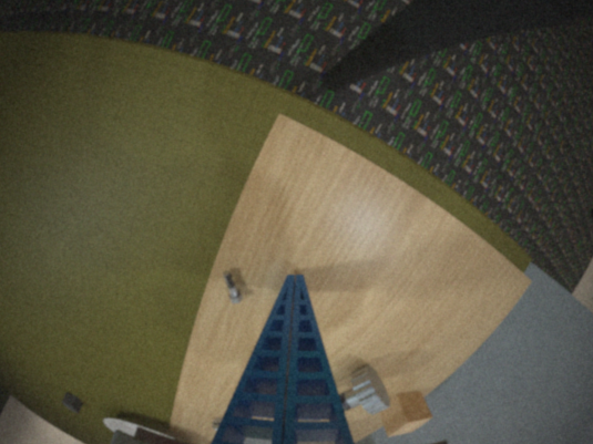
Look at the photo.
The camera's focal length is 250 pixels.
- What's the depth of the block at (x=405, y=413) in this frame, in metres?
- approx. 0.212 metres
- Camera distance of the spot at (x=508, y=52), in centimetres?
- approx. 77.4 centimetres
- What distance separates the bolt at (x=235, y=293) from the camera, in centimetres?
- approx. 14.7 centimetres
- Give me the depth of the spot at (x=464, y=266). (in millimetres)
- approx. 166 millimetres
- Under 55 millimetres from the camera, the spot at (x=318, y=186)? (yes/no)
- no
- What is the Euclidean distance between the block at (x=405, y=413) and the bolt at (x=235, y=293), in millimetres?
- approx. 257 millimetres
